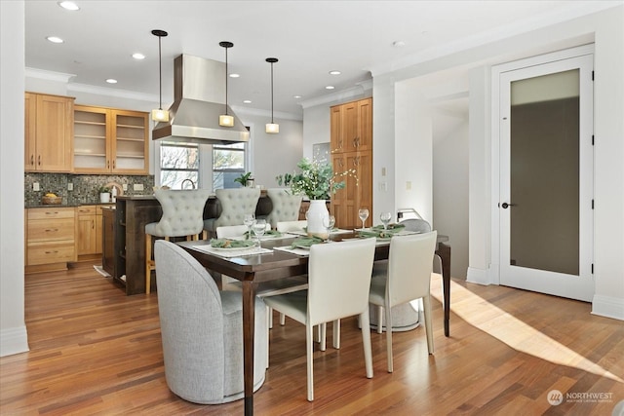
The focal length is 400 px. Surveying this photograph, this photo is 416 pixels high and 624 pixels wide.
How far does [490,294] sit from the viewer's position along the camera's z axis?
13.4ft

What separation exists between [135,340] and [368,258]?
1824mm

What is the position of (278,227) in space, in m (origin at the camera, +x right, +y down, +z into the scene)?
(-0.26, 0.15, 3.17)

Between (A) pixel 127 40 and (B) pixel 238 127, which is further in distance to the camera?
(B) pixel 238 127

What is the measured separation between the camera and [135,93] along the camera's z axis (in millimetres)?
6883

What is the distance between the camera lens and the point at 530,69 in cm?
419

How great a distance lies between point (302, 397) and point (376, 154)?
159 inches

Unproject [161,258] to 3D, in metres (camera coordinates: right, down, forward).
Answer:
(-0.75, 0.25, 2.01)

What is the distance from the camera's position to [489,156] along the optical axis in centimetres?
451

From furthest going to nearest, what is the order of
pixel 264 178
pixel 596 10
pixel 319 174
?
pixel 264 178, pixel 596 10, pixel 319 174

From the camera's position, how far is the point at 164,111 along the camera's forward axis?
468 centimetres

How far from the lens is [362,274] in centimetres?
221

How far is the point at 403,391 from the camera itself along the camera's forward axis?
2115 millimetres

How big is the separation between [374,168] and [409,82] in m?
1.21

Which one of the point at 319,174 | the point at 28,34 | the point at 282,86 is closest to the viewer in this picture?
the point at 319,174

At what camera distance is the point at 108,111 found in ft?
21.3

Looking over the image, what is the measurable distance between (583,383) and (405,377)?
3.16 ft

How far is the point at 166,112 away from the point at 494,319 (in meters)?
4.03

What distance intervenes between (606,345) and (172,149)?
22.4 ft

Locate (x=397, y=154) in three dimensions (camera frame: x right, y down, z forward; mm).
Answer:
(1135, -713, 5359)

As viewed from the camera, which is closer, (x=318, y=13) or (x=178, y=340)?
(x=178, y=340)

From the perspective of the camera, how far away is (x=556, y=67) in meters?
3.99

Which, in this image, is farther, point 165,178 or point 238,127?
point 165,178
